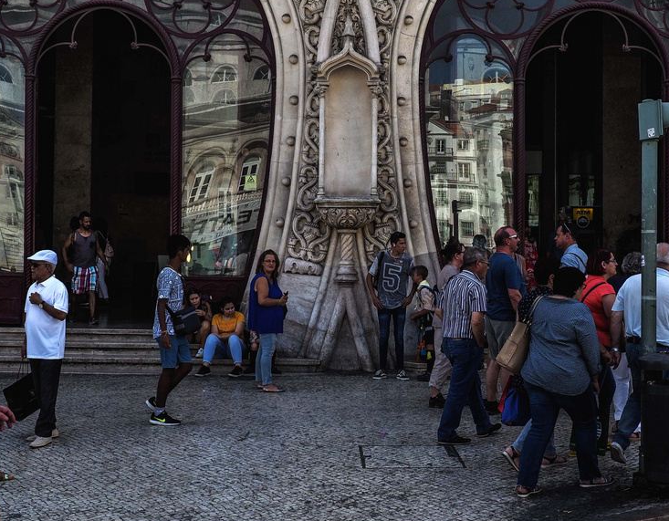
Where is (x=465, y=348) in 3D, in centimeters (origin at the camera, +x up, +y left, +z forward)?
(-75, -112, 872)

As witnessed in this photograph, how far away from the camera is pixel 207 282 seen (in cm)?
1440

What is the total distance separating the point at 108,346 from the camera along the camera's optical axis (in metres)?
13.7

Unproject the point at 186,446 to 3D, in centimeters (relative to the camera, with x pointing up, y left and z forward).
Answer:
(-160, 127, 888)

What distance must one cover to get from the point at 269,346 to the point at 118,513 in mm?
5276

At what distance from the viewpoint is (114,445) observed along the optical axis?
8.95 m

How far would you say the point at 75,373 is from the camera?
13.2 meters

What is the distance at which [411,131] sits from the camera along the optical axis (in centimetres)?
1386

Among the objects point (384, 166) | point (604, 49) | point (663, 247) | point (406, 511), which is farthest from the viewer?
point (604, 49)

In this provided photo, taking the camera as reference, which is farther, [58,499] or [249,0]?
[249,0]

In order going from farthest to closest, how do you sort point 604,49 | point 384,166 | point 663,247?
point 604,49 → point 384,166 → point 663,247

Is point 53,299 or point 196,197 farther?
point 196,197

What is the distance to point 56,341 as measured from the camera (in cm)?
904

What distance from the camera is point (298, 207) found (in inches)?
542

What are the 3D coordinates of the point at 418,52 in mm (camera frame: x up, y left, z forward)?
(2858, -1154, 13869)

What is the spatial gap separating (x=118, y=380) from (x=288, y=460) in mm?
4881

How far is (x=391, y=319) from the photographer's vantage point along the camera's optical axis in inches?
517

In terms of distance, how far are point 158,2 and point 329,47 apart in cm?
267

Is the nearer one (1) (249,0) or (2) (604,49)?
(1) (249,0)

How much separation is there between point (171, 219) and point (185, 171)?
1024mm

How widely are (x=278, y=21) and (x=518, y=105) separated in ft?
11.9

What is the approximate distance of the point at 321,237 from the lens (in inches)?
536

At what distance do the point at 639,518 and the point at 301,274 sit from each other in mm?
7716
